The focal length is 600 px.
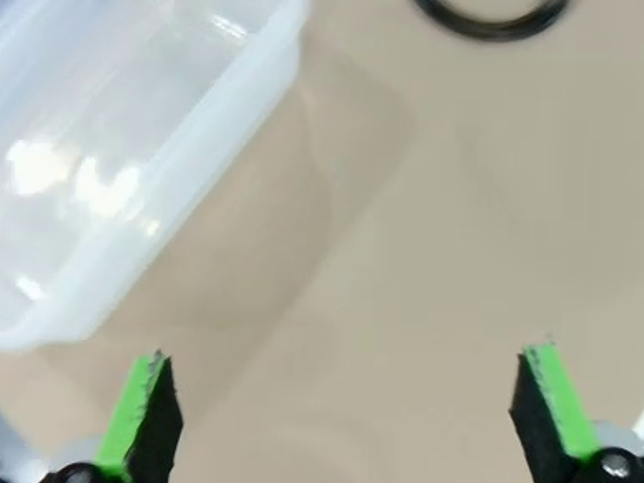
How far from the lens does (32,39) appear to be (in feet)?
1.45

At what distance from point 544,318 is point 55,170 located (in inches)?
16.26

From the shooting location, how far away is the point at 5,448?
4.376 ft

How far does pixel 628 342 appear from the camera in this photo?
0.41 m

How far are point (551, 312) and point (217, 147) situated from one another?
0.27 m

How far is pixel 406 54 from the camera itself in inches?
19.21

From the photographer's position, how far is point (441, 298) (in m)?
0.43

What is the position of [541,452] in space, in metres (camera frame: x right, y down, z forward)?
(0.046, 0.044, 0.115)

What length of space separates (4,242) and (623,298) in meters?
0.51

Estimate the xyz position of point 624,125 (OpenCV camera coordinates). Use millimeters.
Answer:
(250, -98, 451)

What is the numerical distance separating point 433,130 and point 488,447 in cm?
24.4

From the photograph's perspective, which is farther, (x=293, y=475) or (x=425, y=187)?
(x=425, y=187)

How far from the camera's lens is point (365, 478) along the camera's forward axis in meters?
0.40

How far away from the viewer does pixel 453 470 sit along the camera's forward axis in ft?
1.30

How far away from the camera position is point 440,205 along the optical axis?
0.45 metres

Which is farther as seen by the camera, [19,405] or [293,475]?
[19,405]

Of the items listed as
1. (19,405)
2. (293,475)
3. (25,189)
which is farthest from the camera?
(25,189)

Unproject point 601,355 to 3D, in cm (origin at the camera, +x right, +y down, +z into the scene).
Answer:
(20.5, 8.3, 40.5)

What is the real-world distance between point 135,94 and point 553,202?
0.36 m

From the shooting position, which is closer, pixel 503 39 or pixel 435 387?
pixel 435 387

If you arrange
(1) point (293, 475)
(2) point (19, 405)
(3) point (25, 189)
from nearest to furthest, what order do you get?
(1) point (293, 475) → (2) point (19, 405) → (3) point (25, 189)

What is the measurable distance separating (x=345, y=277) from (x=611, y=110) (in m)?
0.26

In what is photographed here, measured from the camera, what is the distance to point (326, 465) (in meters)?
0.41
